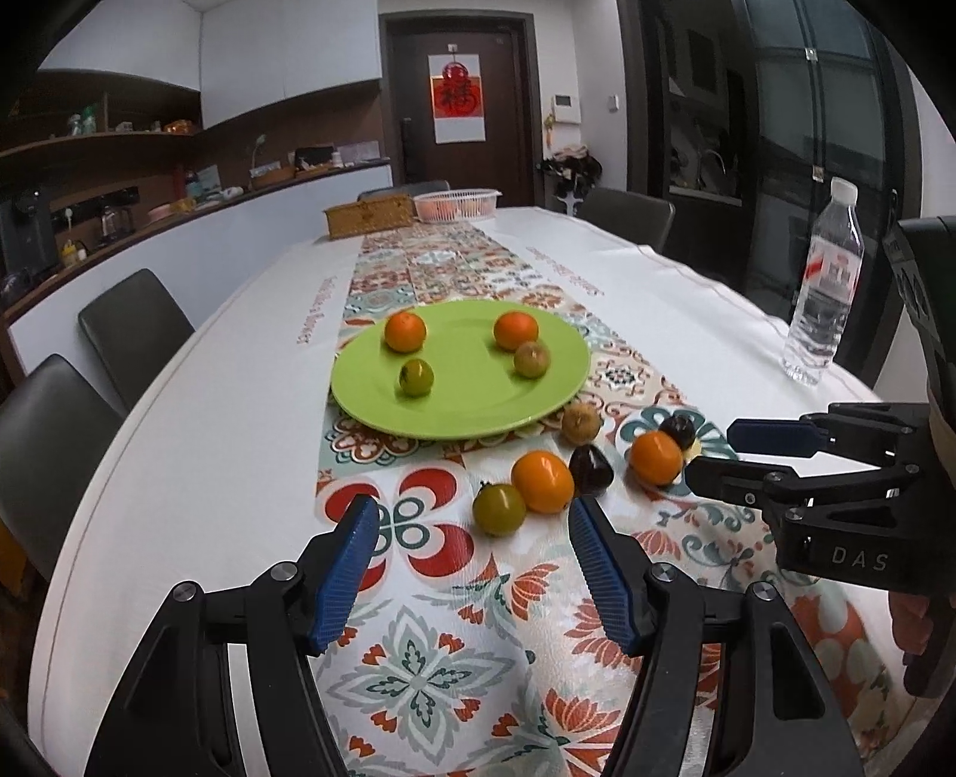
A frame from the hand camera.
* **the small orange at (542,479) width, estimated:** 3 cm
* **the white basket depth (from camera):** 94 cm
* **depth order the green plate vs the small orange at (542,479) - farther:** The green plate
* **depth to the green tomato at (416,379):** 27 cm
